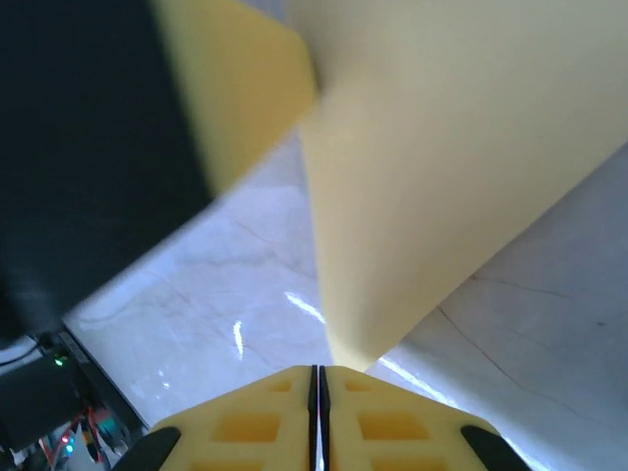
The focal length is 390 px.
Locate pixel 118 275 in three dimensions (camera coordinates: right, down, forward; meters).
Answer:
(-0.031, 0.006, 0.063)

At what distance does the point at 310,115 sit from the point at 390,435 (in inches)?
2.81

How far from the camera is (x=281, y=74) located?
77 millimetres

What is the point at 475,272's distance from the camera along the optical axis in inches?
3.19

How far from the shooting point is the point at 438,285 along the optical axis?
0.088m

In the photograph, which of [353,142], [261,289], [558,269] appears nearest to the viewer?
[558,269]

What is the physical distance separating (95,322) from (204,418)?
261 mm

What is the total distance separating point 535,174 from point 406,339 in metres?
0.050

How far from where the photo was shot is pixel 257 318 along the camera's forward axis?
0.140 metres

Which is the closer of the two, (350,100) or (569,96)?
(569,96)

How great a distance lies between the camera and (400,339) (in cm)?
10.0

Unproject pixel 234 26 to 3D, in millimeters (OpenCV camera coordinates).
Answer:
(-13, -34, 63)

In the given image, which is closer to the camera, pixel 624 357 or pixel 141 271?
pixel 624 357

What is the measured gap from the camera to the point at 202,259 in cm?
15.2

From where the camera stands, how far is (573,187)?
0.065 m

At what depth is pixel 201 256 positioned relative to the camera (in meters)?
0.152

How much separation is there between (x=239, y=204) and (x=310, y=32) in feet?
0.187

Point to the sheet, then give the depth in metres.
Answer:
[448,145], 0.077 metres
